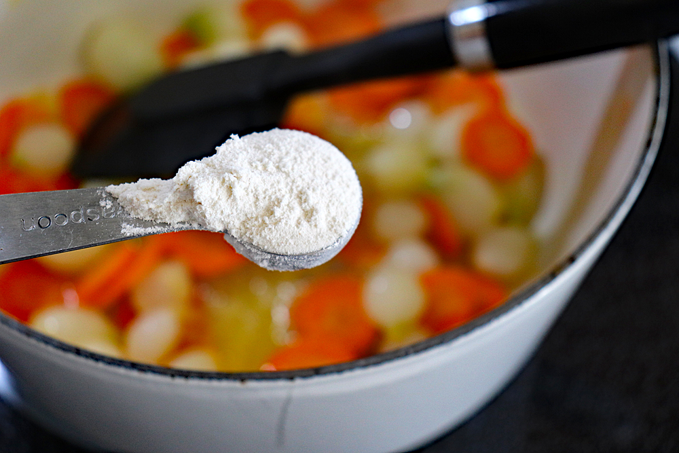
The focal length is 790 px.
Q1. Between the white onion piece at column 75, row 326 and the white flour, which is nearer the lens?
A1. the white flour

Q2. Tell me the actual length of the white flour.
A2. 5.6 centimeters

Q3. If you measured the white onion piece at column 75, row 326 with a tape, what would you get along its longest side?
A3. 2.7 centimeters

